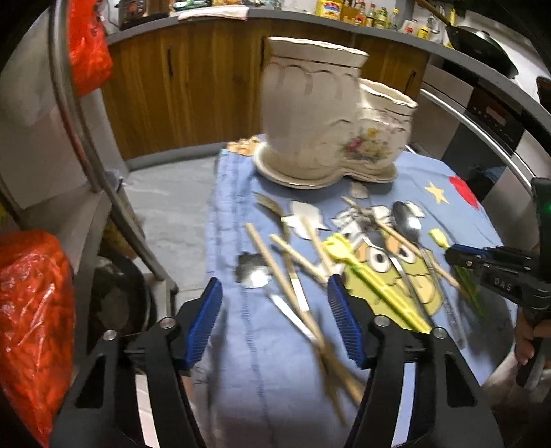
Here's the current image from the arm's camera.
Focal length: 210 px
The depth of the surface at (408, 357) is 58 millimetres.
From where the picture was taken, the surface at (194, 119) is about 877 millimetres away.
Relative to the surface at (429, 356), the surface at (215, 120) is further back by 867 millimetres.
The z-distance from the camera to the surface at (364, 89) is 158 millimetres.
The surface at (429, 356) lies at a distance from the surface at (215, 120) of about 1099 millimetres.
The depth of the surface at (326, 58) is 114 millimetres.
The picture puts the surface at (445, 148) at a depth of 459 millimetres.
